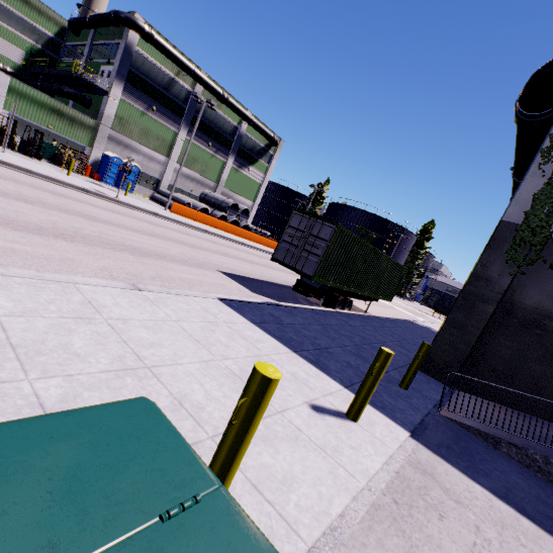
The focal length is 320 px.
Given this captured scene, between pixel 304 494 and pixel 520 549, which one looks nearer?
pixel 304 494

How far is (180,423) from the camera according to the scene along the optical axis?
124 inches

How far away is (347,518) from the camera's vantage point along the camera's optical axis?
299cm

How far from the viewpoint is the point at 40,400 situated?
2.63 m

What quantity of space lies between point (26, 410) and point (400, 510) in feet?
12.3

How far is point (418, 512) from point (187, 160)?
40588mm

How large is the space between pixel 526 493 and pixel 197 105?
41280 mm

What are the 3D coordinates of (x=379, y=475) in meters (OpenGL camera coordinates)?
(1.22, -2.39, -3.88)

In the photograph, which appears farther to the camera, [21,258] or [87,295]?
[21,258]

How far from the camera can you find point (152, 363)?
13.0ft

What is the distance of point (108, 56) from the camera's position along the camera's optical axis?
31456mm

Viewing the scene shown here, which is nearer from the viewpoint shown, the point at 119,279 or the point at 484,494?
the point at 484,494

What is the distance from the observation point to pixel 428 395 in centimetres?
791

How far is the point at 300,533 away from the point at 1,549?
2398 millimetres

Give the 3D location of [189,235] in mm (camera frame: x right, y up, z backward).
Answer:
(-5795, 2722, -21100)

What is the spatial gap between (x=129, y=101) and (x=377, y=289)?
29.7 m

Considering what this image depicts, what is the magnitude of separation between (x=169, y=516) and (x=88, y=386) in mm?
2504

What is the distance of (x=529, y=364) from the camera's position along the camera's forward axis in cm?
920

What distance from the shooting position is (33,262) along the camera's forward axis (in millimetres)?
6020

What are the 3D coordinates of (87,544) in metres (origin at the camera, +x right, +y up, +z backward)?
(-0.55, -0.78, -0.88)

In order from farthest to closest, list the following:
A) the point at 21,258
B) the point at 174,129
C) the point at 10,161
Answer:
the point at 174,129 → the point at 10,161 → the point at 21,258

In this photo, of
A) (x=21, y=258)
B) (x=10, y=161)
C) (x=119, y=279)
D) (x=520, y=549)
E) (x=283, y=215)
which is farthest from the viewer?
(x=283, y=215)

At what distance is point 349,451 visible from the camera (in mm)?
4015
